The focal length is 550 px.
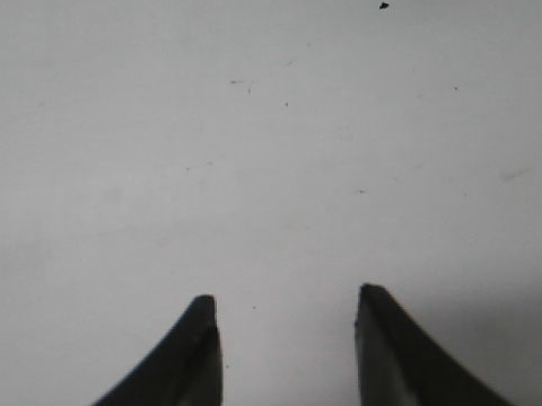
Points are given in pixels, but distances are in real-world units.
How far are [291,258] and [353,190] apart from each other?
0.166 feet

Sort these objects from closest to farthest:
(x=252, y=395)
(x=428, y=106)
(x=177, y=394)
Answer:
(x=177, y=394)
(x=252, y=395)
(x=428, y=106)

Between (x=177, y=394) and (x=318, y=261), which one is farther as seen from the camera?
(x=318, y=261)

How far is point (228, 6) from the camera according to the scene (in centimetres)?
32.3

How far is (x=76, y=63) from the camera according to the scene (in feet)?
1.054

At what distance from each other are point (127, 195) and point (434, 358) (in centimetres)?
24.7

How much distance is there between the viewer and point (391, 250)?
0.975 feet

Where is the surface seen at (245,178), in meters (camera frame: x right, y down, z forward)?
(-0.014, -0.013, 0.306)

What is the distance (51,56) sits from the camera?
32.3 cm

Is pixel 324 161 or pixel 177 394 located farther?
pixel 324 161

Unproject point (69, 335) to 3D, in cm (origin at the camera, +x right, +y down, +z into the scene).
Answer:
(-10.5, 6.9, 29.7)

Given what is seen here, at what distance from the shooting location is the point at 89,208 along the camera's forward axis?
307mm

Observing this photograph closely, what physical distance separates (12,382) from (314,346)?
0.510ft

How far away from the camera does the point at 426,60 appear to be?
313mm

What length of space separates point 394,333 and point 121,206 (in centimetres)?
23.8

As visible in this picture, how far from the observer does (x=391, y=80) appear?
312 mm

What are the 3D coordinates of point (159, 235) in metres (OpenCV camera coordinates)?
(-0.060, 0.017, 0.303)

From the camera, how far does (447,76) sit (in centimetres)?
31.1

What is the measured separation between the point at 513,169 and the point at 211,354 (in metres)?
0.254

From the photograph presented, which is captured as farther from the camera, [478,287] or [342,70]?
[342,70]

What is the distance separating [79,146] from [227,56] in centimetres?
9.7

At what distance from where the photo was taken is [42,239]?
30.5 cm

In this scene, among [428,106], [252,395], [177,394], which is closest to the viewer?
[177,394]
